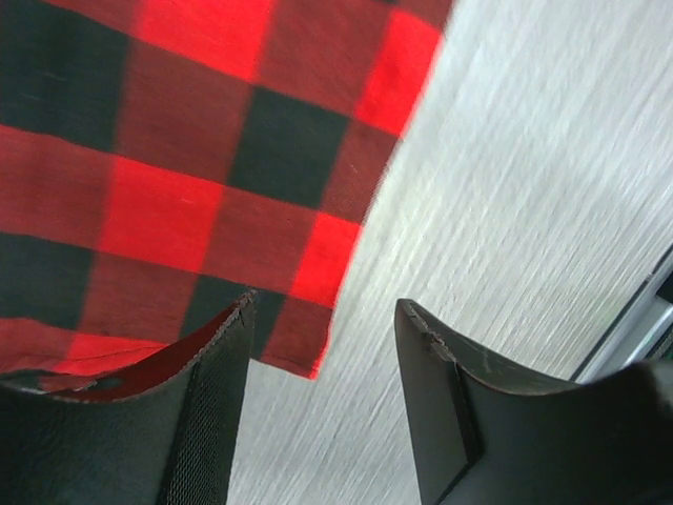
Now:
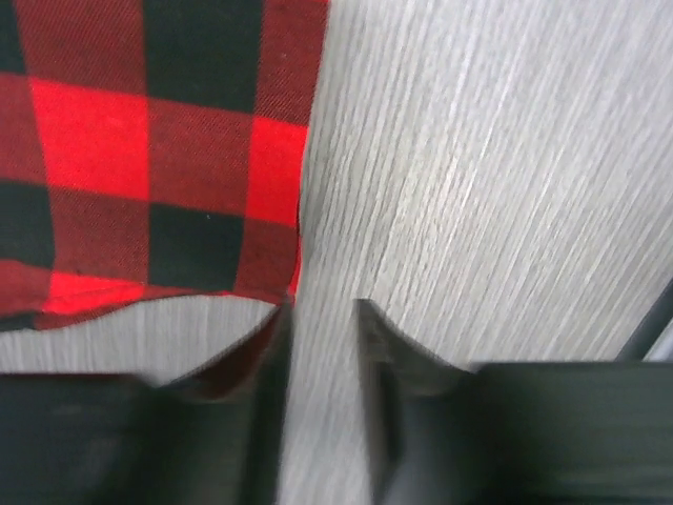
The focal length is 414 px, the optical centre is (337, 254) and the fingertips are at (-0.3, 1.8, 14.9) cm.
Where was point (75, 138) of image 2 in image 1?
[142, 211]
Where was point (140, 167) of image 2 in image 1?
[199, 244]
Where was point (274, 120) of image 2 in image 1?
[334, 217]
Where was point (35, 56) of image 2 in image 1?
[127, 138]
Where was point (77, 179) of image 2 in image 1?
[130, 247]
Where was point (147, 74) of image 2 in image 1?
[232, 167]
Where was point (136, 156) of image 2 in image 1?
[198, 233]
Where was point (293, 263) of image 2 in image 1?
[322, 341]
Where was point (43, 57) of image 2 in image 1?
[135, 140]
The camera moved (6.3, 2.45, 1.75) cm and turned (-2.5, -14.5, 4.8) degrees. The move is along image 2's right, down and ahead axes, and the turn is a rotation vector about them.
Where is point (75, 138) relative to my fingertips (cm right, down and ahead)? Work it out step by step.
In image 1: (142, 211)
Lens distortion: small
With the camera's turn undone = (142, 211) rotated by (2.5, 14.5, -4.8) degrees = (255, 208)
Disparity in x = 255 - 75 = 180 px
Pixels from centre = 255 - 337 = -82 px
Depth = (focal length × move right - pixels from centre × move ahead) / disparity = (414 × 6.3 - (-82) × 1.75) / 180 = (2608.2 - (-143.5)) / 180 = 2751.7 / 180 = 15.3 cm
Right of the camera ≈ -9.8 cm
Down from the camera ≈ -4.4 cm
From the fingertips = (right, down, depth) - fingertips = (-9.8, -4.4, 15.3) - (-0.3, 1.8, 14.9) = (-9.5, -6.2, 0.4) cm
If I closed now, would that point be between the fingertips? no
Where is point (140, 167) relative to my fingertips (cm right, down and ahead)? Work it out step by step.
In image 1: (199, 244)
Lens distortion: small
With the camera's turn undone = (199, 244) rotated by (2.5, 14.5, -4.8) degrees = (307, 234)
Disparity in x = 307 - 140 = 167 px
Pixels from centre = 307 - 337 = -30 px
Depth = (focal length × move right - pixels from centre × move ahead) / disparity = (414 × 6.3 - (-30) × 1.75) / 167 = (2608.2 - (-52.5)) / 167 = 2660.7 / 167 = 15.9 cm
Right of the camera = (x - centre x) × depth / focal length = (140 - 337) × 15.9 / 414 = -7.6 cm
Down from the camera = (y - centre y) × depth / focal length = (167 - 254) × 15.9 / 414 = -3.3 cm
From the fingertips = (right, down, depth) - fingertips = (-7.6, -3.3, 15.9) - (-0.3, 1.8, 14.9) = (-7.3, -5.1, 1.0) cm
If I closed now, would that point be between the fingertips? no
